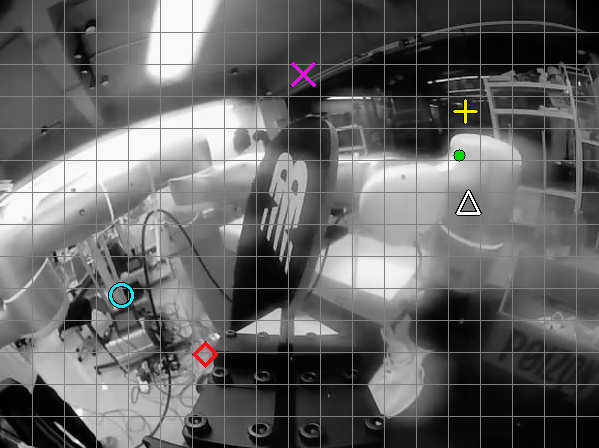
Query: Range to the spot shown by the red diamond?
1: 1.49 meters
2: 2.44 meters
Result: 1
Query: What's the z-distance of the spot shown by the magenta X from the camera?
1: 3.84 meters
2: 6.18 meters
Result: 1
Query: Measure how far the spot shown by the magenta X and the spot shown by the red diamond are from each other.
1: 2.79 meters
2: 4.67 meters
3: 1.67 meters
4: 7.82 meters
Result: 2
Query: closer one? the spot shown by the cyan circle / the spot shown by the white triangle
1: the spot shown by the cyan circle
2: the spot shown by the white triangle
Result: 2
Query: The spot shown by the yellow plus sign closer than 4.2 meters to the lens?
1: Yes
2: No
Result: 1
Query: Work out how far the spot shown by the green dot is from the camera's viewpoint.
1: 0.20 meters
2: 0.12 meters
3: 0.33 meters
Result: 1
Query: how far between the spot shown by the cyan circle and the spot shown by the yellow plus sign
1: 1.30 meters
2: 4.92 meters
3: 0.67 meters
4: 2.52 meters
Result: 2
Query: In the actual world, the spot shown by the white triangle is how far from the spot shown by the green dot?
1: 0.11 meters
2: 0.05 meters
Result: 2
